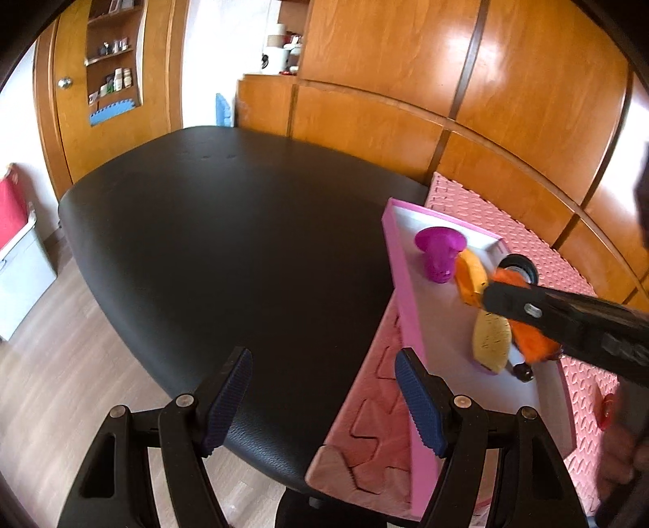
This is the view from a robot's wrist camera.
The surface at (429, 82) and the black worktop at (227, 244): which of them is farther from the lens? the surface at (429, 82)
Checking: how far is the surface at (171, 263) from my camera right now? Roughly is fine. ~24 centimeters
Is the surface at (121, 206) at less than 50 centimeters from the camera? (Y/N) Y
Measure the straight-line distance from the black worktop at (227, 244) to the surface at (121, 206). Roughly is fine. ~25 centimeters
